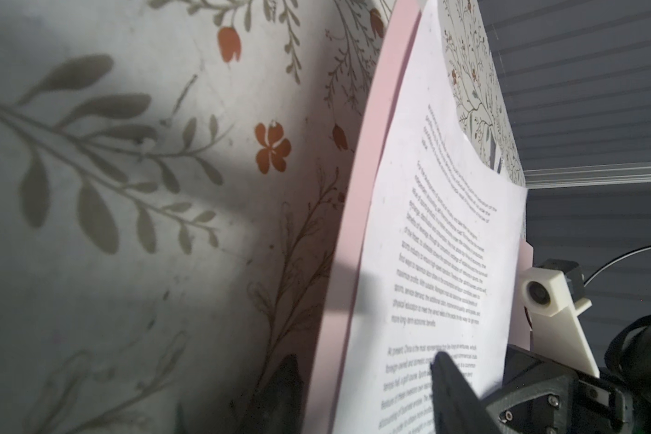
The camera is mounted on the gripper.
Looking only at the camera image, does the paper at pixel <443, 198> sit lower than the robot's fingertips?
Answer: No.
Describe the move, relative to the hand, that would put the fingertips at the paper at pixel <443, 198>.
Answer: The move is 0.044m to the right, 0.011m up and 0.086m forward.
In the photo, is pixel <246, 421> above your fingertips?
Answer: No.
